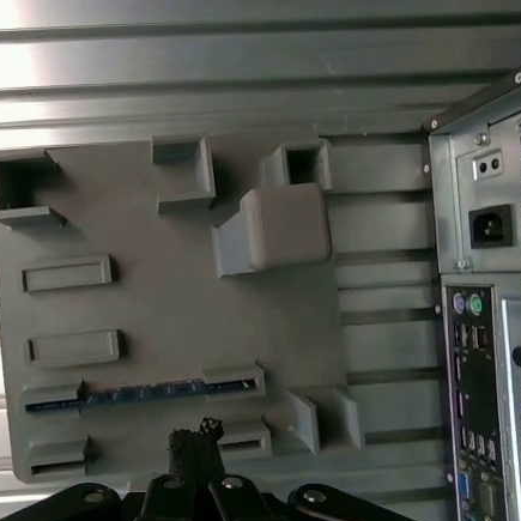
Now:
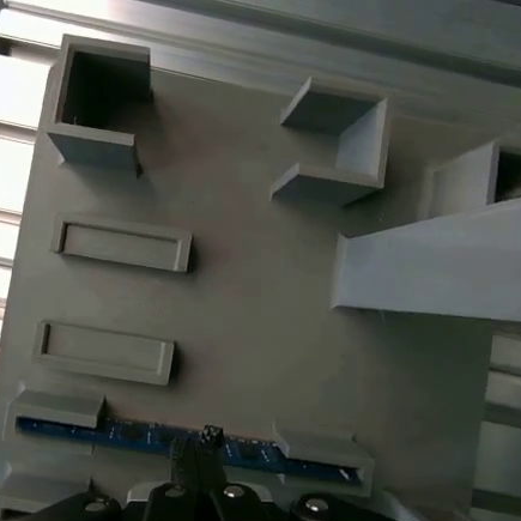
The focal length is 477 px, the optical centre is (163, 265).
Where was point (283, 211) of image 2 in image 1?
[169, 220]
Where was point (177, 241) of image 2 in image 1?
[100, 263]
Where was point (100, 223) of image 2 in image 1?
[45, 265]
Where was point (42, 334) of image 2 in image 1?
[28, 348]
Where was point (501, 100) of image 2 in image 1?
[302, 101]
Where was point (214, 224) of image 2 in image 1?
[124, 243]
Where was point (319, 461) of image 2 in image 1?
[228, 381]
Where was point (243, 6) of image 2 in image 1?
[105, 85]
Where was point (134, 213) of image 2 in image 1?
[68, 251]
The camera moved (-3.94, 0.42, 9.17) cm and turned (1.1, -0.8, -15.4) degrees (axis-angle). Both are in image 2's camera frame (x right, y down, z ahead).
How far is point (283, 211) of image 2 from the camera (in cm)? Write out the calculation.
Match in image 1: (169, 220)
Lens distortion: small
With the camera's turn undone = (169, 220) rotated by (-1.1, 0.8, 15.4) degrees = (186, 233)
Disparity in x = 186 - 283 = -97 px
Pixels from centre = 186 - 163 = 23 px
Depth = (focal length · move right - pixels from centre · move ahead) / disparity = (477 · (-3.94) - 23 · 9.17) / (-97) = (-1879.38 - 210.91) / (-97) = -2090.29 / (-97) = 21.5 cm
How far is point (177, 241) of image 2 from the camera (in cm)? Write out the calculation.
Match in image 1: (100, 263)
Lens distortion: small
With the camera's turn undone = (100, 263) rotated by (-1.1, 0.8, 15.4) degrees = (108, 256)
Disparity in x = 108 - 177 = -69 px
Pixels from centre = 108 - 163 = -55 px
Depth = (focal length · move right - pixels from centre · move ahead) / disparity = (477 · (-3.94) - (-55) · 9.17) / (-69) = (-1879.38 - (-504.35)) / (-69) = -1375.03 / (-69) = 19.9 cm
